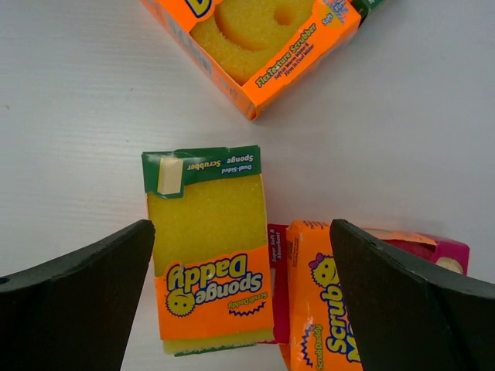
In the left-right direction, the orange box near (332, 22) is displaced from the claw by 6.4 cm to the right.
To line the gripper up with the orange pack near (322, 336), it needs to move 5.7 cm to the right.
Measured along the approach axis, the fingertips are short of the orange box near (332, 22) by 14.3 cm.
